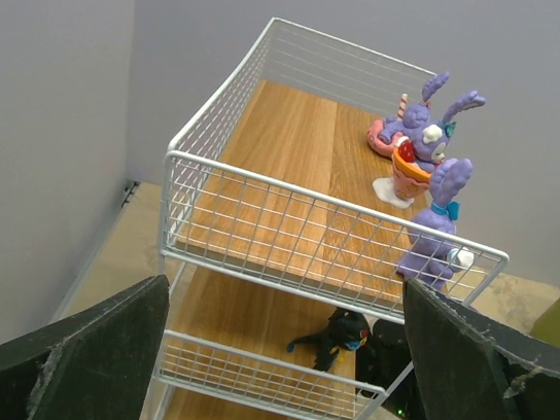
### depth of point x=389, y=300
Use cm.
25.7 centimeters

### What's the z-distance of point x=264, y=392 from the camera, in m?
0.370 meters

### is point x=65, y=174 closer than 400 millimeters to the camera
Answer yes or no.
No

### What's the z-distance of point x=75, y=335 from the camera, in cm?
9.2 centimeters

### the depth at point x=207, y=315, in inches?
16.0 inches

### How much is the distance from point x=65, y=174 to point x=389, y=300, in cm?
51.8 centimeters

